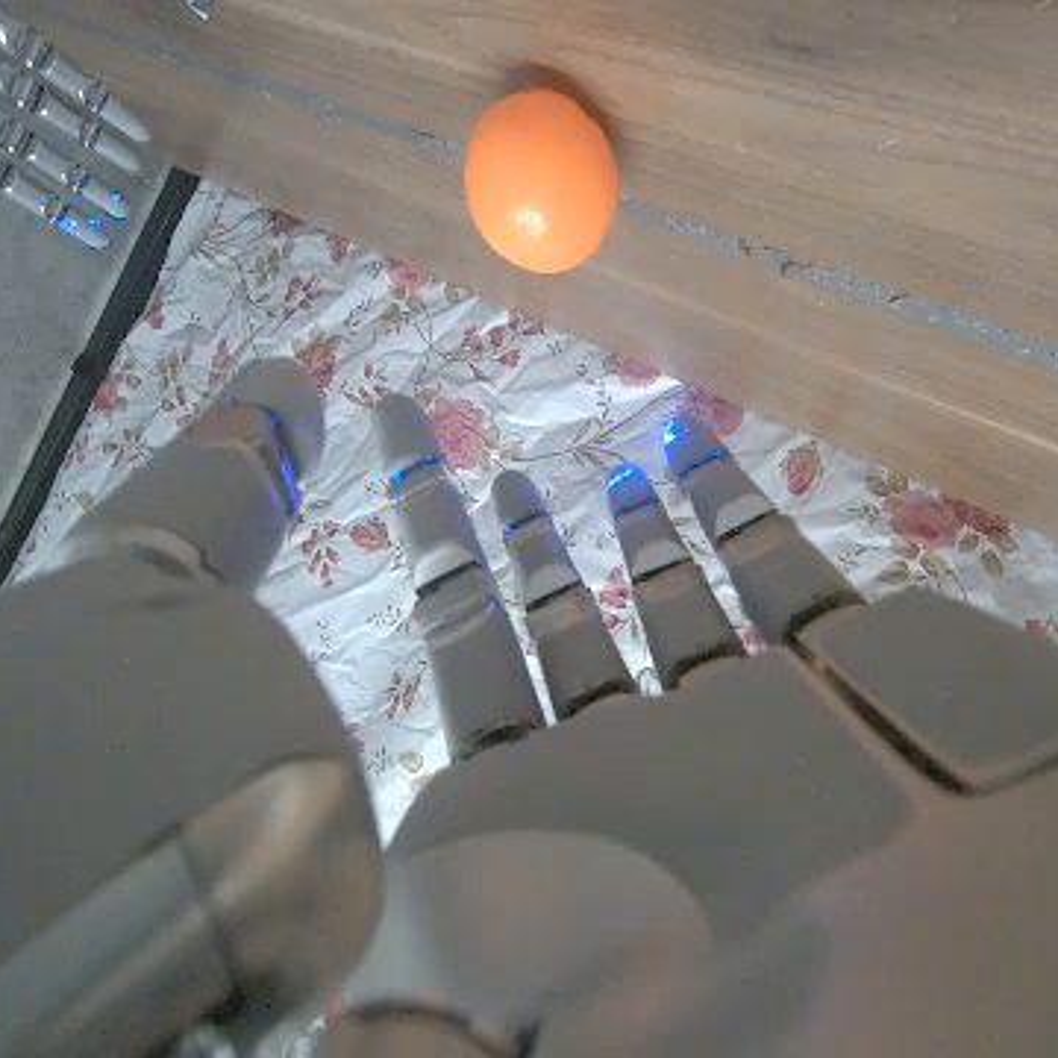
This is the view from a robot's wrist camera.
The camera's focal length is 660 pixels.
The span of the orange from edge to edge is 7 cm.
